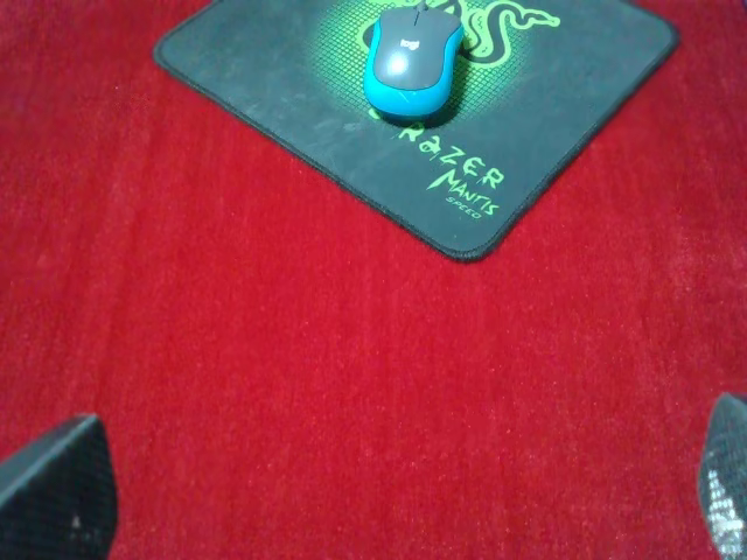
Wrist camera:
> Give the along-axis distance from the fingertip plane to the mouse at [411, 64]. I need it in centimetres. Round it.
Close to 34 centimetres.
> Whether the mouse at [411, 64] is to the gripper's right. Yes or no?
yes
